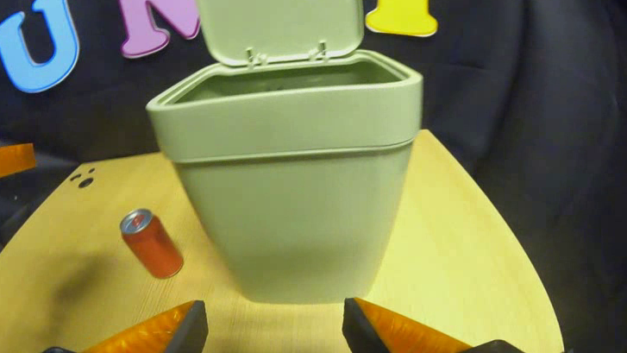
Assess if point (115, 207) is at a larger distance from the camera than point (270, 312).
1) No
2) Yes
2
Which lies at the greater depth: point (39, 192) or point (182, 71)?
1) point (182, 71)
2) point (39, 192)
2
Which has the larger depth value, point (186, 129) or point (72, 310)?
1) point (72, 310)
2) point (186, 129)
1
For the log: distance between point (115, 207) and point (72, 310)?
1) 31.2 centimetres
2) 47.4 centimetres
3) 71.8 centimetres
1
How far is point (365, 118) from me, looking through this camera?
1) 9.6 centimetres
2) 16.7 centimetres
2
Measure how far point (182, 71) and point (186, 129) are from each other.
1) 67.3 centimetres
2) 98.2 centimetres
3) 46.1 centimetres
3
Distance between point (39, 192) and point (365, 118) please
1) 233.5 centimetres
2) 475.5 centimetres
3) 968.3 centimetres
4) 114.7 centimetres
4
